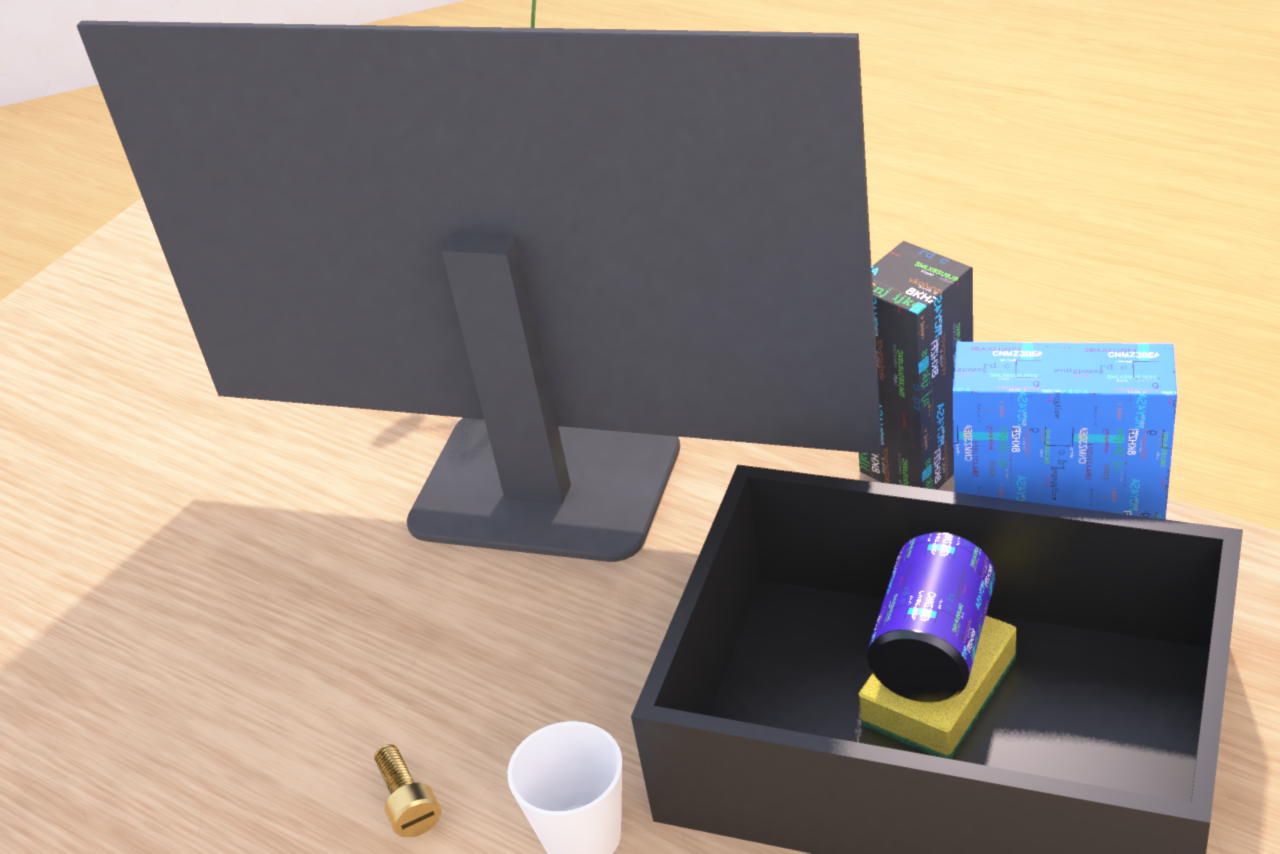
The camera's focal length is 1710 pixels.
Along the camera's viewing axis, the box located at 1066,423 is 1.28m out.
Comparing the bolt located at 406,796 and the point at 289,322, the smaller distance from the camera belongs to the bolt located at 406,796.
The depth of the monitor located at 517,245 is 1.35m.
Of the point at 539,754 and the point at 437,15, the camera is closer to the point at 539,754.
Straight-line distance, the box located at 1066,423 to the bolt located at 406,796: 0.56m.
